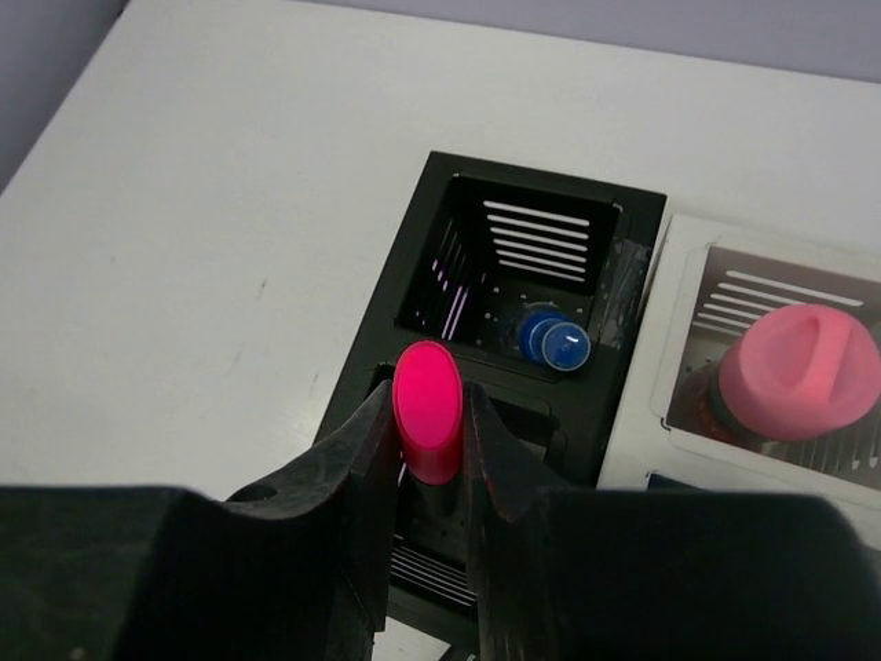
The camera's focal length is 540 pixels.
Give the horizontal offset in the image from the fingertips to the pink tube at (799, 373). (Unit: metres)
right 0.113 metres
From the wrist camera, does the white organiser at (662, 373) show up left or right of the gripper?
right
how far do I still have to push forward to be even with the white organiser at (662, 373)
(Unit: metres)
0.033 metres
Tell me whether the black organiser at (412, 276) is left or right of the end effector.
left
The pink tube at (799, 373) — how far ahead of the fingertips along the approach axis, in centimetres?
1.5 centimetres
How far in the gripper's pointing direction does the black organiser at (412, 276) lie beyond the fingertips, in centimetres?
8.5 centimetres
